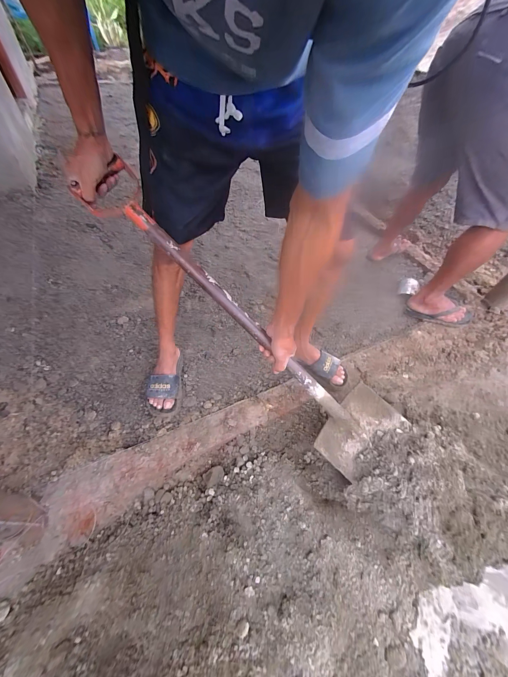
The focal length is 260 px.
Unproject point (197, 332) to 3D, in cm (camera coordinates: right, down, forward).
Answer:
(-22.2, -2.3, 103.2)

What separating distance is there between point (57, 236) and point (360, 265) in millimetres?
1563

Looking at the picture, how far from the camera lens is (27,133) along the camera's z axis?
1933 mm

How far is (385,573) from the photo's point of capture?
485mm

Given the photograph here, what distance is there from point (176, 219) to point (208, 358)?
50.4cm

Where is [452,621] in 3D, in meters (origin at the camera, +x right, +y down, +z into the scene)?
(0.355, 0.508, 0.470)

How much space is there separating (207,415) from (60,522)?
0.435 m

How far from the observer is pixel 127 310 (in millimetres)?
1080

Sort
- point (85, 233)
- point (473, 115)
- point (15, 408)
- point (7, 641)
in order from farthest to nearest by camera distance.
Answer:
point (85, 233) → point (15, 408) → point (473, 115) → point (7, 641)

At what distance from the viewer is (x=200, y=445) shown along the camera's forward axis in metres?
0.747

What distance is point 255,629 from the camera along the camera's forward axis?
44.2cm

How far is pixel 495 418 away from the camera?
2.654 ft

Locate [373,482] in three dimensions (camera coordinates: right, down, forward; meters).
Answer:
(0.260, 0.313, 0.569)

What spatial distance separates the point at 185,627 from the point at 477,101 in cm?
128.0

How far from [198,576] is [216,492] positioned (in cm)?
18.3

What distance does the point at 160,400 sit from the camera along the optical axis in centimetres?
81.4

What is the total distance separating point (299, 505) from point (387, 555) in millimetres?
181

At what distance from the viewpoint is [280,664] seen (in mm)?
410

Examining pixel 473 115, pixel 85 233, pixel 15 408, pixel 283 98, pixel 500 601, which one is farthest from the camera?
pixel 85 233

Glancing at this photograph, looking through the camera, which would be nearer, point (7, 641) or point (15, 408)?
point (7, 641)

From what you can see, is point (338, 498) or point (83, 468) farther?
point (83, 468)

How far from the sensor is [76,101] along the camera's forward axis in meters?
0.417

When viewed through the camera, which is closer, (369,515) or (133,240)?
(369,515)
